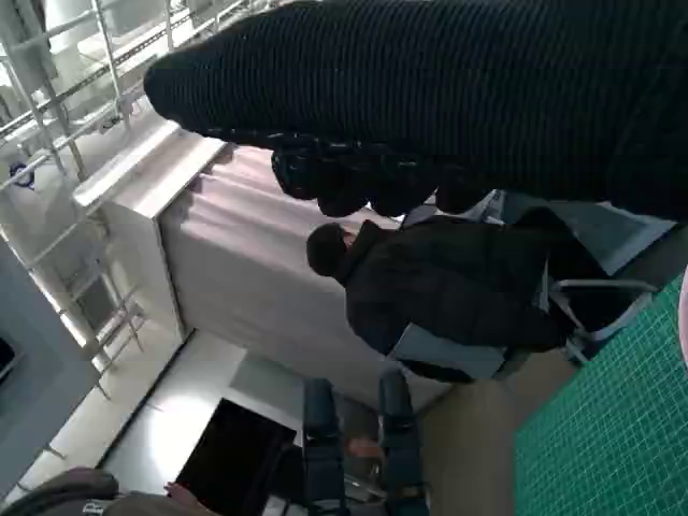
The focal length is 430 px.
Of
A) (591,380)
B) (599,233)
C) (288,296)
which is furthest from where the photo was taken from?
(288,296)

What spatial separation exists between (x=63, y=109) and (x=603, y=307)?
10.175 ft

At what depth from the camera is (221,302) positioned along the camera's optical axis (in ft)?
11.927

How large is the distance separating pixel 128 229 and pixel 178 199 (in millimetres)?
431

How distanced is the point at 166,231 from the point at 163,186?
1.109 feet

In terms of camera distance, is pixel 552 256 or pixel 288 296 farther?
pixel 288 296

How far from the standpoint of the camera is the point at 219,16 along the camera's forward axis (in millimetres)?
3741

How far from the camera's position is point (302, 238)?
3253 mm

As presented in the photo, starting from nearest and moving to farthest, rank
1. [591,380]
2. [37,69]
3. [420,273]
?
[591,380] < [420,273] < [37,69]

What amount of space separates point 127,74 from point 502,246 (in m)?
2.891

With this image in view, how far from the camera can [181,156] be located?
344.4 centimetres

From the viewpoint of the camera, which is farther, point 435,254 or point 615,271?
point 615,271

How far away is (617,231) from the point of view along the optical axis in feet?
5.623

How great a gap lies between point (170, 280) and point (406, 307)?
2.839 meters

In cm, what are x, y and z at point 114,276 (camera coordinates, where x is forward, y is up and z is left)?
(364.6, -17.1, 193.1)

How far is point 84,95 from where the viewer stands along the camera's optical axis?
9.093ft

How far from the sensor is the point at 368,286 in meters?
1.421

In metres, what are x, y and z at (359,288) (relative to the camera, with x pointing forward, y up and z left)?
(1.465, -0.108, -0.057)

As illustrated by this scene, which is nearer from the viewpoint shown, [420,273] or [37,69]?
[420,273]

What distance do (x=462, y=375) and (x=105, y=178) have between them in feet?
7.992

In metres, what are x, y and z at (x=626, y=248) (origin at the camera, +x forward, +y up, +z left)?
(1.744, 0.032, -1.150)

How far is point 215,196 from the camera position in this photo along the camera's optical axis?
11.136 feet

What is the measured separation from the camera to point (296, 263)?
10.273 ft
